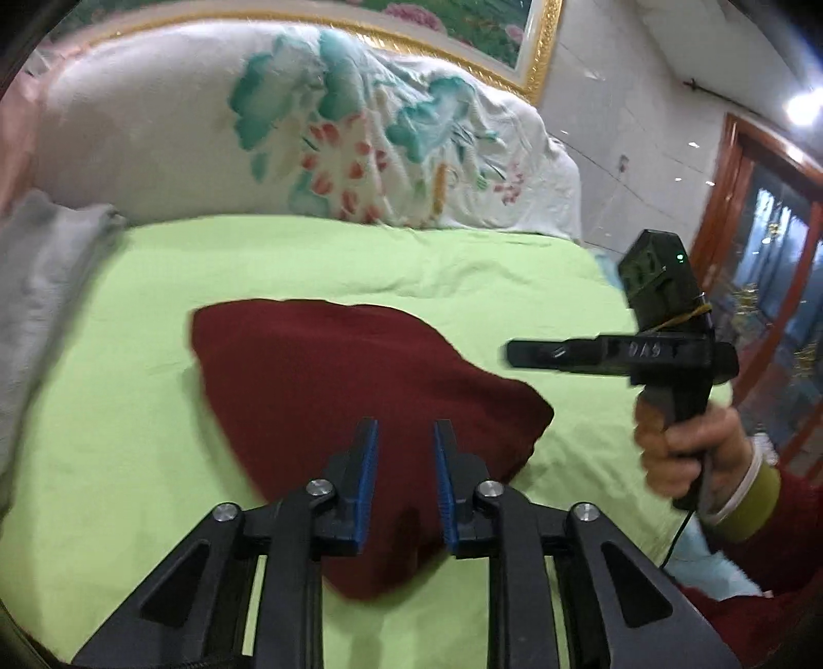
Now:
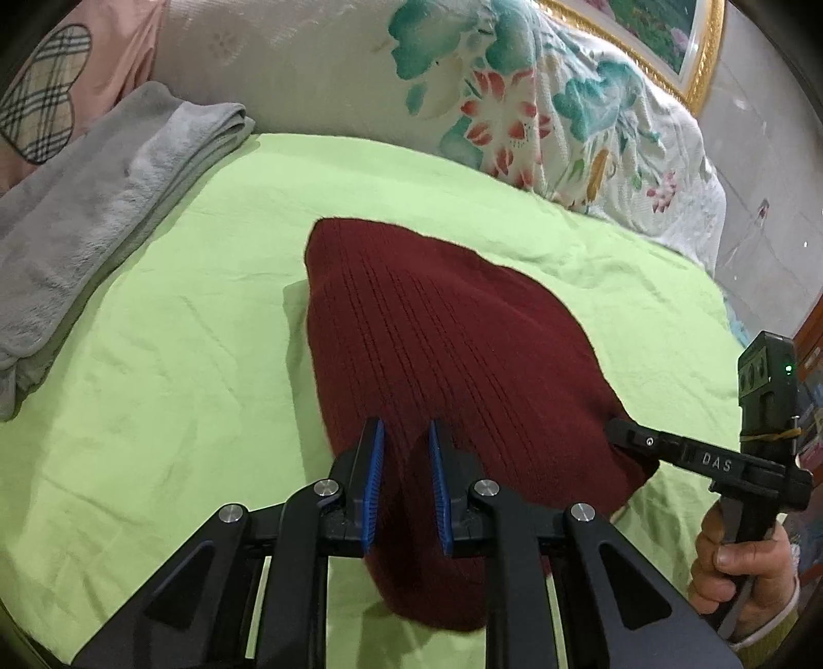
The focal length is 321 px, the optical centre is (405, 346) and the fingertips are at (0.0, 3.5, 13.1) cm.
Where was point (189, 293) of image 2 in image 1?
[105, 397]
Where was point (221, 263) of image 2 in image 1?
[124, 365]
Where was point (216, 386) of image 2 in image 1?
[151, 466]
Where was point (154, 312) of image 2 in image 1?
[83, 420]
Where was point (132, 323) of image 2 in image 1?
[67, 433]
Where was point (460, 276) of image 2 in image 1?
[319, 326]
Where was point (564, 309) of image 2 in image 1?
[423, 324]
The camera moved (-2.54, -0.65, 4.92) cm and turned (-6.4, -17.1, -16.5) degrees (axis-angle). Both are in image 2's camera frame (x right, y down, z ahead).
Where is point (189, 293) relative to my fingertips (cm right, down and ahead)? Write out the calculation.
Match in image 1: (105, 397)
Lens distortion: too large to triangulate
Estimated depth ≈ 21.2 cm
Right of the camera ≈ -17.3 cm
Down from the camera ≈ -4.2 cm
From the fingertips = (right, down, depth) − fingertips = (-17.3, -4.2, 21.2) − (0.0, 3.5, 13.1) = (-17.3, -7.7, 8.1) cm
Is that point where the fingertips would close? no
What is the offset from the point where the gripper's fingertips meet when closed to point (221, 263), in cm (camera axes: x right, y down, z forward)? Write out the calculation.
Match in image 1: (124, 365)
Lens distortion: too large to triangulate
Estimated depth ≈ 24.0 cm
Right of the camera ≈ -16.0 cm
Down from the camera ≈ -7.3 cm
From the fingertips = (right, down, depth) − fingertips = (-16.0, -7.3, 24.0) − (0.0, 3.5, 13.1) = (-16.0, -10.8, 10.9) cm
Is that point where the fingertips would close? no
